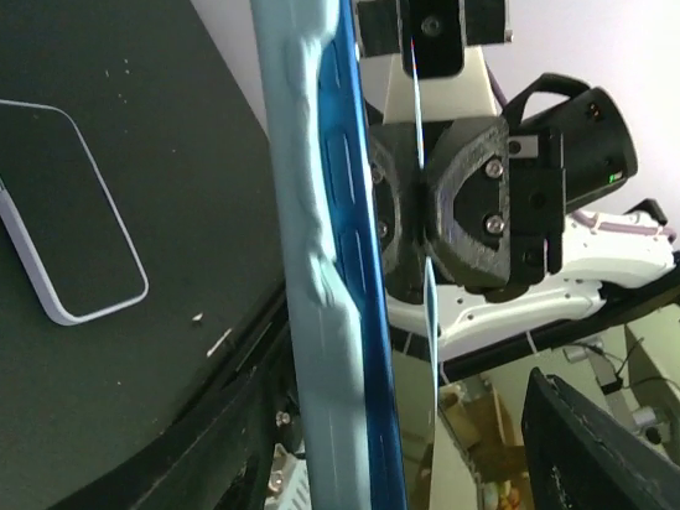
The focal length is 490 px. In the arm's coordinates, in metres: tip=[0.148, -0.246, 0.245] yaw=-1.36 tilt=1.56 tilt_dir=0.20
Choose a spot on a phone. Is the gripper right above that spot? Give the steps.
Phone: at (71, 240)
Going straight down, the gripper lands: left of the image
Offset right in the image ≈ -0.039 m (as if seen from straight overhead; perspective puts the point's pixel right of the landing spot)
Offset up in the image ≈ 0.204 m
Image right, in the arm's axes = (cos(yaw), sin(yaw)) = (cos(-1.36), sin(-1.36)) = (0.209, -0.978)
Image up, in the arm's axes = (-sin(yaw), cos(yaw)) = (0.978, 0.209)
Move = offset right * image right + offset up * image up = -0.039 * (0.209, -0.978) + 0.204 * (0.978, 0.209) = (0.191, 0.081) m
Goal = tip + move = (0.148, -0.246) + (0.191, 0.081) = (0.339, -0.165) m
Distance to move = sqrt(0.191^2 + 0.081^2) = 0.207 m
Lined up (within 0.02 m)? 0.207 >= 0.02, so no
